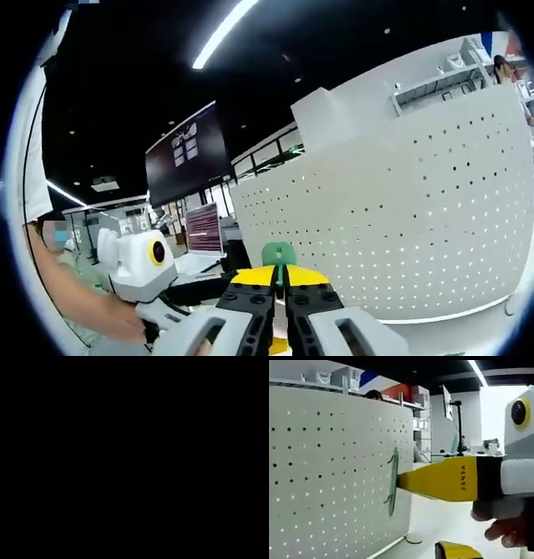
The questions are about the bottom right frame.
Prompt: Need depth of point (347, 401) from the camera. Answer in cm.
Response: ~32.0cm

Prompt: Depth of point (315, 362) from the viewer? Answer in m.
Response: ~2.624m

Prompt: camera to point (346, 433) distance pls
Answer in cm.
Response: ~32.3cm

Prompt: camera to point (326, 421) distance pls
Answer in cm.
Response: ~28.4cm

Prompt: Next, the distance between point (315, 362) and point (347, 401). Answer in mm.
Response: ~3053mm

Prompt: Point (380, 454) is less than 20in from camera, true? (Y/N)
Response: Y

